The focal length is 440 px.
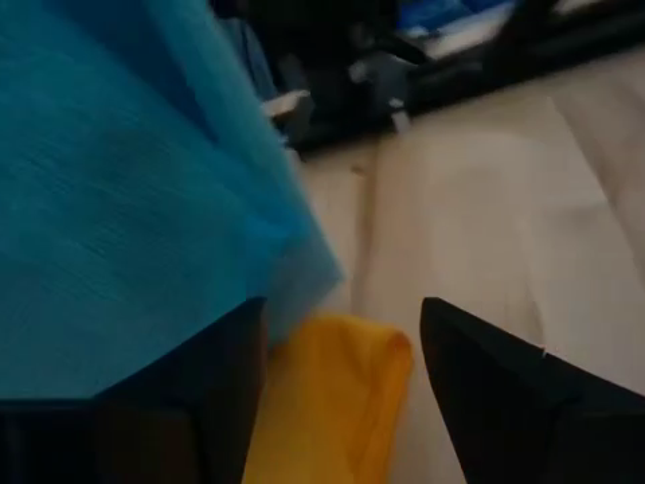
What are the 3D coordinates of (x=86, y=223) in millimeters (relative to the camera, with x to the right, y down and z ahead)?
(-66, -5, 120)

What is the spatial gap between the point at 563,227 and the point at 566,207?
0.64 inches

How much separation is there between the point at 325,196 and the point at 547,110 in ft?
0.56

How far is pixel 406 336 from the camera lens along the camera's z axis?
0.667 ft

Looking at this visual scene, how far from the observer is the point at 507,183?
0.27 meters

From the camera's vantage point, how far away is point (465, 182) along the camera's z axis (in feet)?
0.93

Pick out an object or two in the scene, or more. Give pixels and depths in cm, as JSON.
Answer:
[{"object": "orange towel", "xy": [331, 395], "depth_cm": 18.6}]

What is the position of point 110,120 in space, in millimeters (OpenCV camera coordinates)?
(-58, -33, 118)

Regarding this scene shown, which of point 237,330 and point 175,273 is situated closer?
point 237,330

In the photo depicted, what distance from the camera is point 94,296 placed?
123 millimetres

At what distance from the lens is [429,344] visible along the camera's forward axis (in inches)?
4.04

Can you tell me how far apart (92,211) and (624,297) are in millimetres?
201

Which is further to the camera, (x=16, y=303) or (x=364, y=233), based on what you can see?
(x=364, y=233)

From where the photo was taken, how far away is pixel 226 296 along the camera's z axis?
0.14 meters

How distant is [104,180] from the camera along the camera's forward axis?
0.12 m

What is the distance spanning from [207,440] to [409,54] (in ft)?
1.31

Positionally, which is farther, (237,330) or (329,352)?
(329,352)

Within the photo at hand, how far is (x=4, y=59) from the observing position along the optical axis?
4.19 inches
